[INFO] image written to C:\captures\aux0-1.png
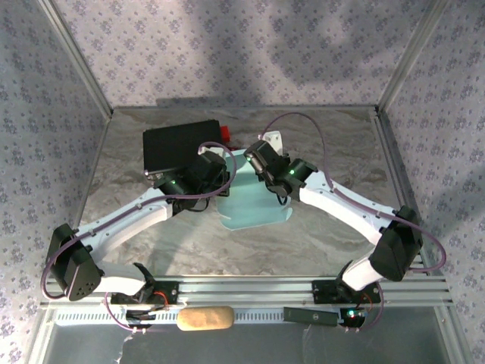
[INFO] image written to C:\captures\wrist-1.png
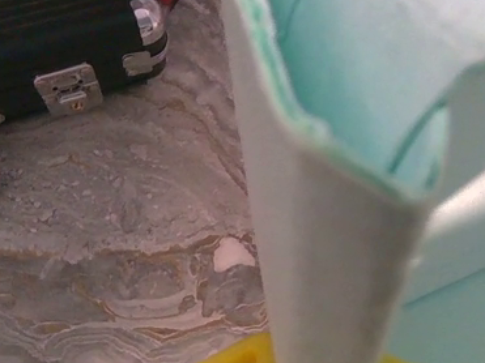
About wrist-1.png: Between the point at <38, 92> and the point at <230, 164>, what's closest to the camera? the point at <38, 92>
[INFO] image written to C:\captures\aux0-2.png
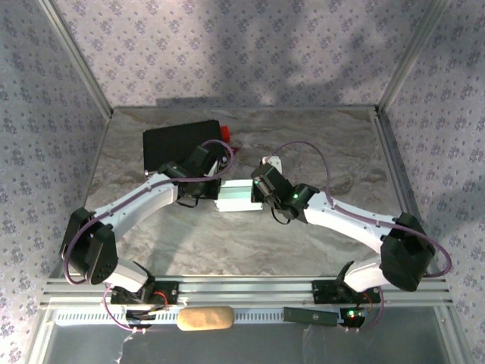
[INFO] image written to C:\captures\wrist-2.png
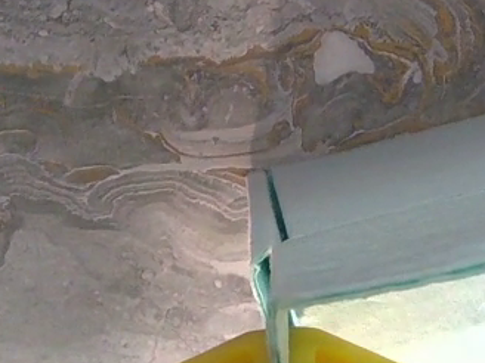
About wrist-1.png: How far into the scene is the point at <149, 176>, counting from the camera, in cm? approx. 28.5 centimeters
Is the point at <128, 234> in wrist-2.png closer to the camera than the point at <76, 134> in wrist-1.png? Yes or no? yes
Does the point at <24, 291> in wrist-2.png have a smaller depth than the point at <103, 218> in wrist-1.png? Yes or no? yes
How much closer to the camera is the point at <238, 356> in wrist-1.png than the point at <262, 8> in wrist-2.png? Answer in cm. 11.3 centimeters
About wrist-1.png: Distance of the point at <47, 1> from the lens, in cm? approx. 23.4 centimeters
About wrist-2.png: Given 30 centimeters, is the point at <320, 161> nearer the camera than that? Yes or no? yes
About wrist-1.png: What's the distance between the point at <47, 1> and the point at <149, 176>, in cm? approx. 9.9 centimeters
